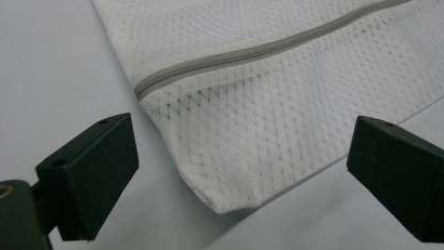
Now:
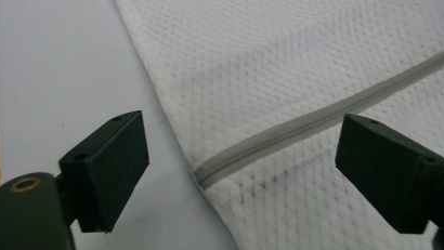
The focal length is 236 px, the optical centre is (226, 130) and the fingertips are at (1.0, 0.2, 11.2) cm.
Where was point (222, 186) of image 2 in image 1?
[154, 95]
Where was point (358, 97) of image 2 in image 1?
[283, 42]
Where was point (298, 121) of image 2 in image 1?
[226, 55]
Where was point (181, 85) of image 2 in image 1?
[129, 29]
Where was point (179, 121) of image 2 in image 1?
[125, 53]
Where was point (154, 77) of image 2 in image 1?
[106, 21]
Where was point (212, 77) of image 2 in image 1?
[158, 24]
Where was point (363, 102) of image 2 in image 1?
[287, 45]
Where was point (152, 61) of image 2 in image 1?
[106, 10]
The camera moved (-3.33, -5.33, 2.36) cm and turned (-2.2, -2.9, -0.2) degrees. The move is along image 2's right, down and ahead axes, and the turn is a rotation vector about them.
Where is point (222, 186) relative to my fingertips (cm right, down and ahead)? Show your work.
Same point in image 1: (154, 95)
Lens distortion: small
Corrected for the turn = (154, 95) rotated by (2.2, 2.9, 0.2) degrees = (167, 86)
Parallax in y = 86 - 186 = -100 px
Pixels from centre = 86 - 130 = -44 px
Depth = (focal length × move down - pixels from centre × move ahead) / parallax = (236 × (-5.33) - (-44) × 2.36) / (-100) = (-1257.88 - (-103.84)) / (-100) = -1154.04 / (-100) = 11.5 cm
Right of the camera = (x - centre x) × depth / focal length = (222 - 226) × 11.5 / 236 = -0.2 cm
Down from the camera = (y - centre y) × depth / focal length = (186 - 130) × 11.5 / 236 = 2.7 cm
Offset = (right, down, depth) - fingertips = (-0.2, 2.7, 11.5) - (1.0, 0.2, 11.2) = (-1.2, 2.5, 0.3) cm
Between the fingers? no
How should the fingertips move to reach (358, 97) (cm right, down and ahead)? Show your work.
Same point in image 1: (283, 42)
Lens distortion: small
Corrected for the turn = (283, 42) rotated by (2.2, 2.9, 0.2) degrees = (297, 30)
Parallax in y = 30 - 97 = -67 px
Pixels from centre = 30 - 130 = -100 px
Depth = (focal length × move down - pixels from centre × move ahead) / parallax = (236 × (-5.33) - (-100) × 2.36) / (-67) = (-1257.88 - (-236)) / (-67) = -1021.88 / (-67) = 15.3 cm
Right of the camera = (x - centre x) × depth / focal length = (358 - 226) × 15.3 / 236 = 8.6 cm
Down from the camera = (y - centre y) × depth / focal length = (97 - 130) × 15.3 / 236 = -2.1 cm
Offset = (right, down, depth) - fingertips = (8.6, -2.1, 15.3) - (1.0, 0.2, 11.2) = (7.6, -2.3, 4.1) cm
Between the fingers? no
